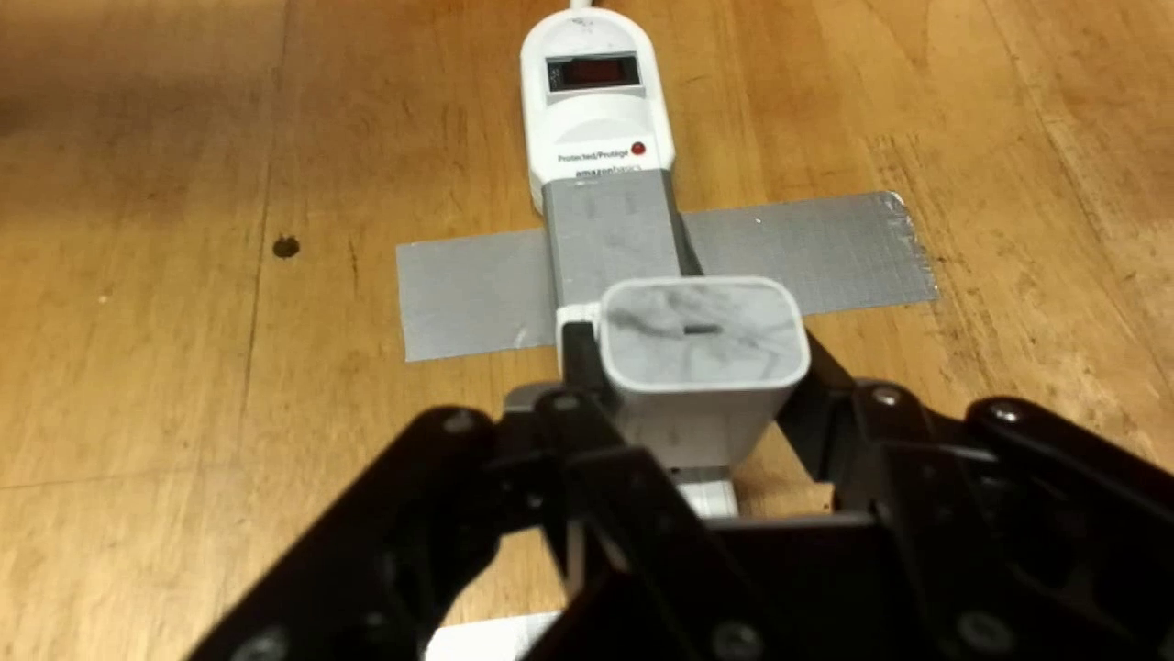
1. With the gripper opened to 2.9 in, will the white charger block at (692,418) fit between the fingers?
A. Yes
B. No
A.
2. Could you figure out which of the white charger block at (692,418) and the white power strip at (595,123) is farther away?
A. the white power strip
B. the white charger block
A.
